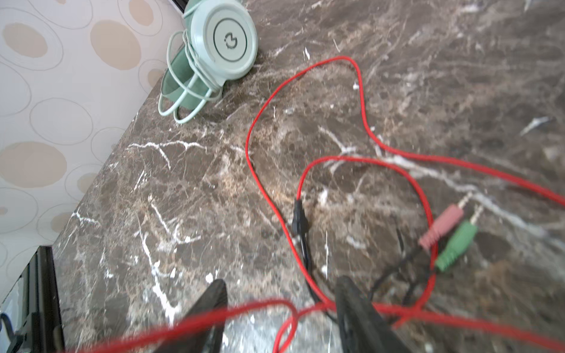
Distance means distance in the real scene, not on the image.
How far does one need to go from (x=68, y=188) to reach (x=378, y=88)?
2.433 feet

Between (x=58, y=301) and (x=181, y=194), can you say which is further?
(x=58, y=301)

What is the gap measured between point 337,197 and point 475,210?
9.2 cm

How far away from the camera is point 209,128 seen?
331 mm

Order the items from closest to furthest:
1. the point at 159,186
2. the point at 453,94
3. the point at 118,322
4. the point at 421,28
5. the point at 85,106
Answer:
the point at 453,94 → the point at 421,28 → the point at 118,322 → the point at 159,186 → the point at 85,106

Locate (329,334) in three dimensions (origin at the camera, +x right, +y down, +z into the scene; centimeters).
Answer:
(3.4, 10.8, 14.8)

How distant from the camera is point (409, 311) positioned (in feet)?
0.43

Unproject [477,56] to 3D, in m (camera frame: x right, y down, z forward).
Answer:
(0.166, -0.095, 0.169)

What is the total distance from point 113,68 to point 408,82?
0.68 metres

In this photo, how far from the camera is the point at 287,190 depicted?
21.2 centimetres

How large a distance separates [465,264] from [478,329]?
3.2 centimetres

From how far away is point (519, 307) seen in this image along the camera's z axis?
4.38 inches

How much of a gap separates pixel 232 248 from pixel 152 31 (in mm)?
659

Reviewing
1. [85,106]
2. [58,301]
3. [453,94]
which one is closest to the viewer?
[453,94]

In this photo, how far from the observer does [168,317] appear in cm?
22.6

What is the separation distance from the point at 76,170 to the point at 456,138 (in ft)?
2.53

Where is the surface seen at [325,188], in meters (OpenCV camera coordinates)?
(0.041, 0.011, 0.192)

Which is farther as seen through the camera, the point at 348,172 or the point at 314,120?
the point at 314,120

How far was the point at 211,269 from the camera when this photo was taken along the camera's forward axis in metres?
0.22

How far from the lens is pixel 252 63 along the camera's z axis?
1.064 feet

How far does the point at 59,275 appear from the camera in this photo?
39.8cm

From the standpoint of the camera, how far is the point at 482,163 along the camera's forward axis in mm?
142

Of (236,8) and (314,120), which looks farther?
(236,8)
